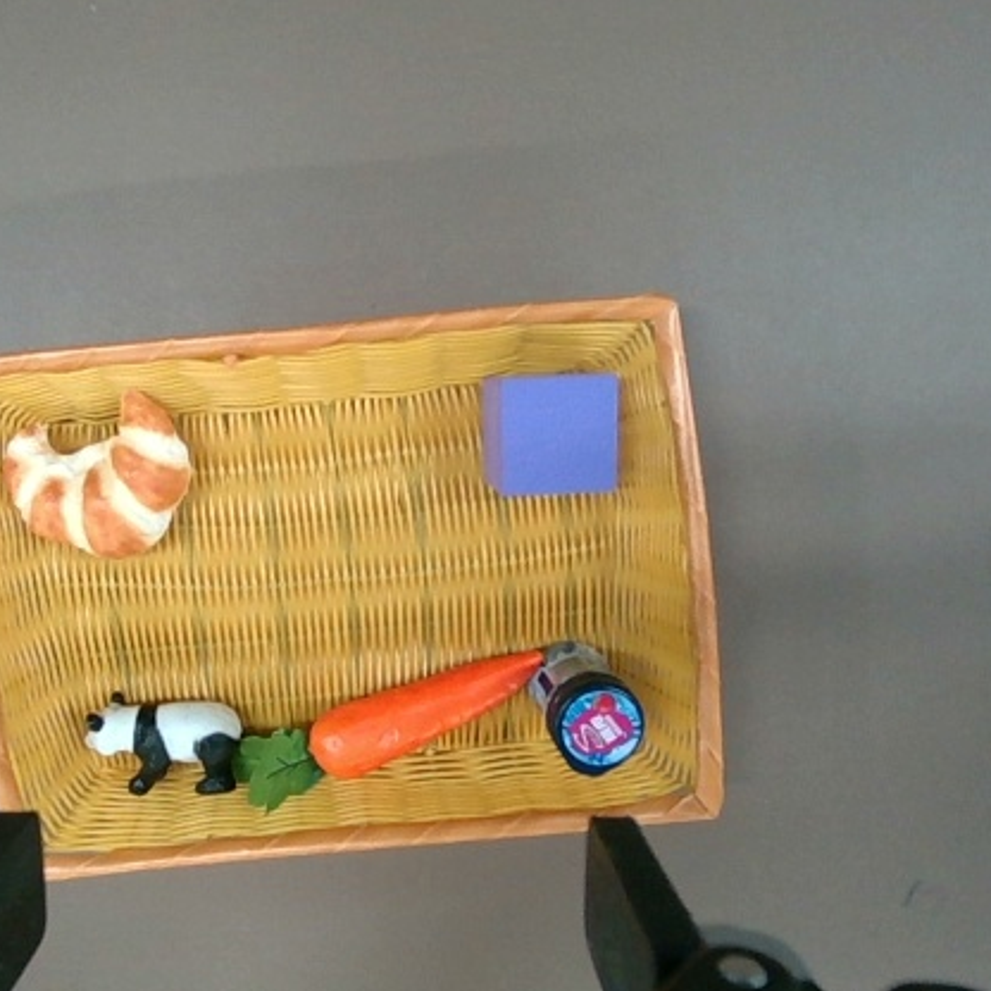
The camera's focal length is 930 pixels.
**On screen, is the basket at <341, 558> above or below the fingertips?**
In the frame, the basket at <341, 558> is above the fingertips.

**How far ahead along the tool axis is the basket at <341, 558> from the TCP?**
It's 15.0 in.

